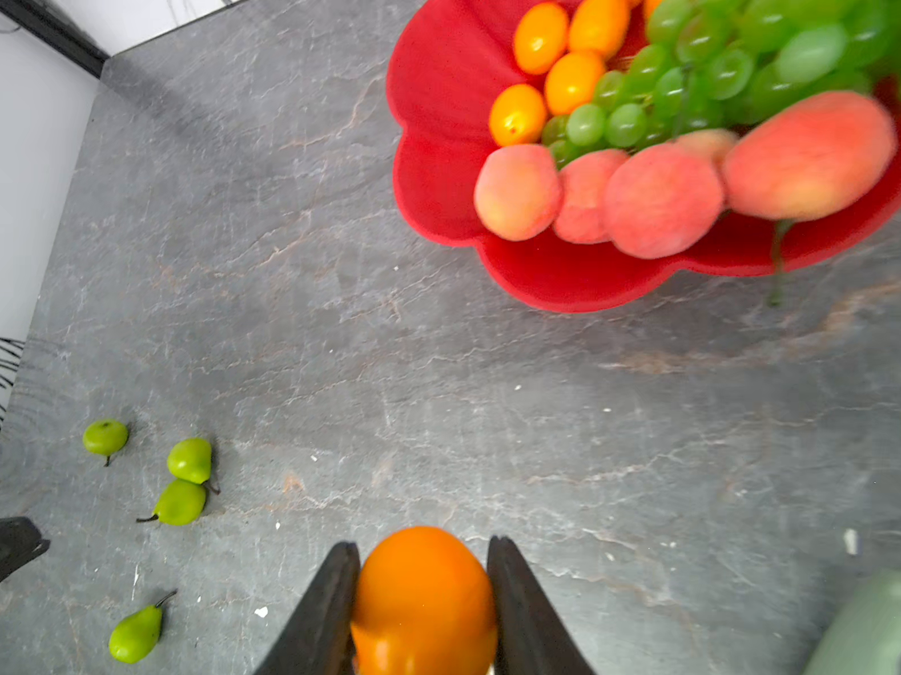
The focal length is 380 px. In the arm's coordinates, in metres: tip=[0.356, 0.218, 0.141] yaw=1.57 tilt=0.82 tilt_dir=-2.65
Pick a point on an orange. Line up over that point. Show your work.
Orange: pixel (423, 598)
Where the gripper would land: (417, 559)
Offset right in the picture ≈ 0.011 m
Offset up in the picture ≈ -0.001 m
Picture right, in the arm's axes = (cos(yaw), sin(yaw)) = (cos(1.57), sin(1.57)) = (0.001, 1.000)
Picture up, in the arm's axes = (-sin(yaw), cos(yaw)) = (-1.000, 0.001)
Move = offset right * picture right + offset up * picture up = 0.011 * (0.001, 1.000) + (-0.001) * (-1.000, 0.001) = (0.001, 0.011) m
New position = tip + move = (0.356, 0.218) + (0.001, 0.011) = (0.357, 0.229) m
Length of the move = sqrt(0.001^2 + 0.011^2) = 0.011 m
Lined up to begin with (within 0.02 m)? 0.011 < 0.02, so yes
